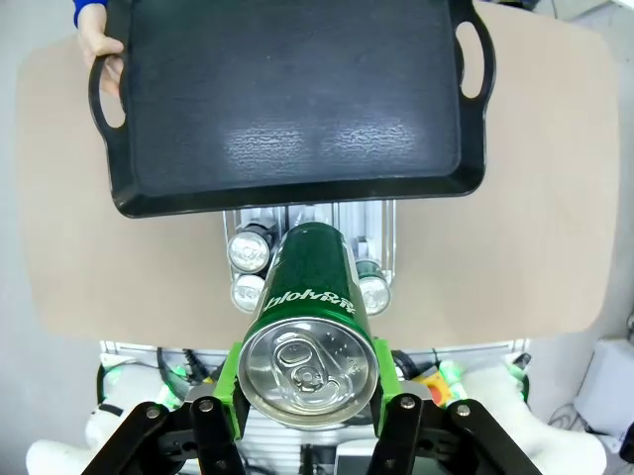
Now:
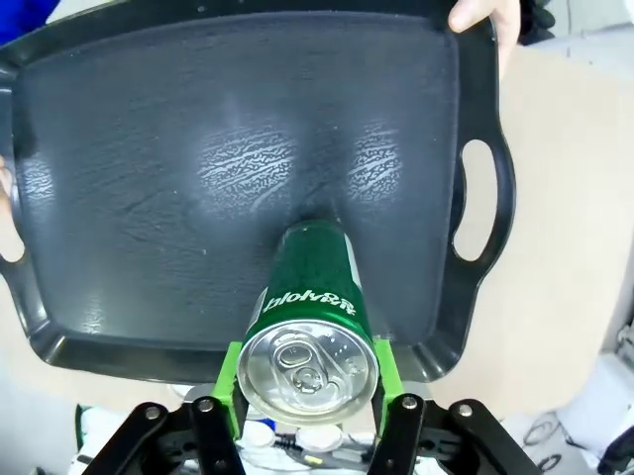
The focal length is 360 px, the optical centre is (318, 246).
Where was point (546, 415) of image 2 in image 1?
[563, 407]
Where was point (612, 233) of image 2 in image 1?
[600, 152]
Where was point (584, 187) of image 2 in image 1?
[568, 111]
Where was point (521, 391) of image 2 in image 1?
[544, 306]
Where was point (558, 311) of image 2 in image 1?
[564, 221]
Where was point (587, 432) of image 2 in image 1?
[607, 420]
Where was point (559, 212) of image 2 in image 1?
[549, 129]
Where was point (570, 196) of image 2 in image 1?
[556, 117]
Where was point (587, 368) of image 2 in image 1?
[602, 288]
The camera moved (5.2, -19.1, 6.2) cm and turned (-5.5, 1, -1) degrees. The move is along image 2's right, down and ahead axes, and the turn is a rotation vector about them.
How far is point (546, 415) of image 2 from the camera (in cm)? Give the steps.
In image 1: (563, 407)
Lens distortion: too large to triangulate
Estimated depth ~ 170.4 cm
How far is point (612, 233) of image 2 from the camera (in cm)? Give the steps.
In image 1: (600, 152)
Lens distortion: too large to triangulate
Estimated depth ~ 43.2 cm
